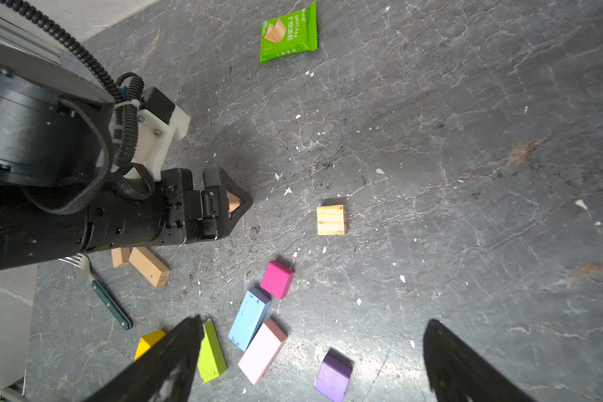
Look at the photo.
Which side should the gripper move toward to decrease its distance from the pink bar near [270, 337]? left
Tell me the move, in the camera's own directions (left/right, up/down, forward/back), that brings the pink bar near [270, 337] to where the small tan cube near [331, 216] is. 6.7 cm right, 12.8 cm up and 1.0 cm back
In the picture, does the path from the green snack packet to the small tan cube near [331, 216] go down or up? down
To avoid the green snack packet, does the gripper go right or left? right
